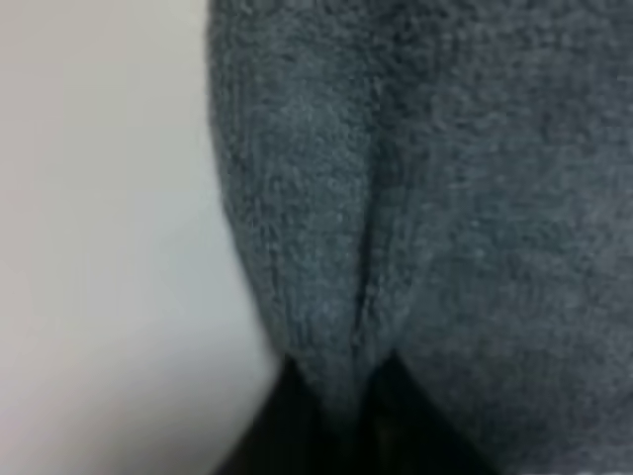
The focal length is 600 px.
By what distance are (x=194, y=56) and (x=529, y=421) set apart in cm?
8.8

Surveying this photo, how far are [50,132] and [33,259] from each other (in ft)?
0.07

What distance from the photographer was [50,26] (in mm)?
95

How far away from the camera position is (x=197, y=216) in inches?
4.03

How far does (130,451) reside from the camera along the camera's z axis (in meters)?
0.11

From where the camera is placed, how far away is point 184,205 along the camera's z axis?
0.335ft

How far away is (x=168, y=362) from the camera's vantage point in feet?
0.35

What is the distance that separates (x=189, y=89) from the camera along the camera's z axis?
0.10 metres

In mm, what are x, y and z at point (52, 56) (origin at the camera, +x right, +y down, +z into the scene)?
(-42, -29, 97)

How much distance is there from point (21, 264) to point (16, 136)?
0.02 meters

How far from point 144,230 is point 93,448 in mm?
41

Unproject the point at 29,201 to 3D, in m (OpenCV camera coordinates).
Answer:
(-0.048, -0.006, 0.101)

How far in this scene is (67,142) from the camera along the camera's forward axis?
0.10m

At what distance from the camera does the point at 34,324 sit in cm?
10.5

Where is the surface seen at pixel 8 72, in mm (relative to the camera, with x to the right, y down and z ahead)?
(-49, -26, 97)

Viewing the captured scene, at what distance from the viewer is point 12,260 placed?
0.336ft

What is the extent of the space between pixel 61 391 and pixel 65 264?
2.3 centimetres
